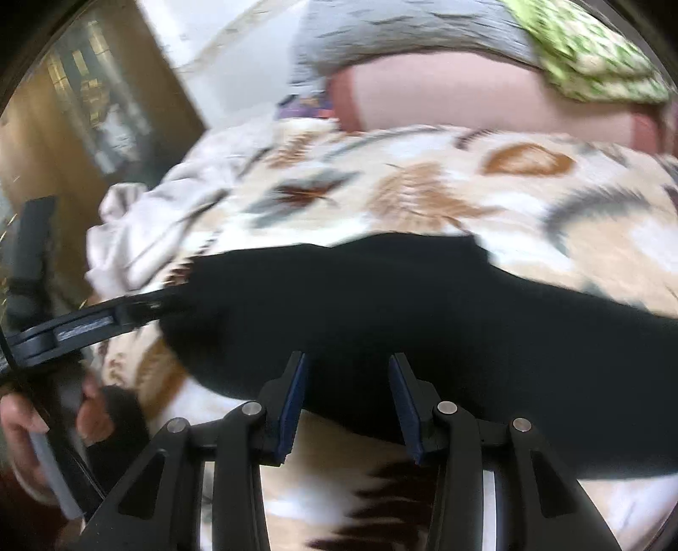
Camera-to-point at (534,199) range? Roughly is fine. Tell me briefly.
Answer:
Around 208 millimeters.
How far is the point at (541,192) from where the picture was taken? Roughly is fine. Tell me briefly.
Answer:
212 millimeters, roughly.
Give the 3D distance separating the point at (541,192) and the point at (521,324). Roughly is fine. Tell me briefly.
Answer:
I'd say 190 millimeters.
Give me the range from the camera to the point at (348,485). Roughly is fine. Tell me briefly.
Answer:
Depth: 120 millimeters.
From where this photo was taken, how far away is the point at (380,236)? Roughly is fine. Tell me briefly.
Answer:
Close to 208 millimeters.
Where along the depth axis is the point at (193,333), counting from the camera? Roughly is fine. Tell me briefly.
Answer:
The depth is 209 millimeters.
The point at (521,324) is it farther from camera than the point at (286,106)? Reply YES or NO.
Answer:
NO
